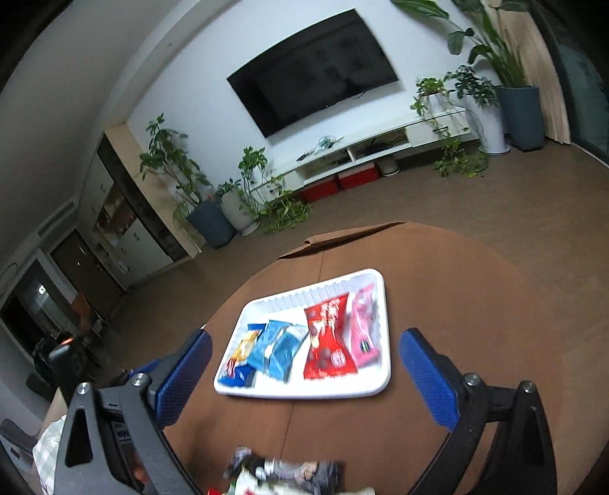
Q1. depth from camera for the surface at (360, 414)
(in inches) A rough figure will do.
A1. 9 in

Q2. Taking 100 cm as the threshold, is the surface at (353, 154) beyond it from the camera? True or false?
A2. true

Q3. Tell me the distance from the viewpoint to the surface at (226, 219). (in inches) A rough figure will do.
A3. 108 in

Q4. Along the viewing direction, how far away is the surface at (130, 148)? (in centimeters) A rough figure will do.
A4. 241 cm

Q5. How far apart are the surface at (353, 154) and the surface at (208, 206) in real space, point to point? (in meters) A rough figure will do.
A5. 1.75 m

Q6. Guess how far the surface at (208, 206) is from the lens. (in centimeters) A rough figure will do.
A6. 257 cm

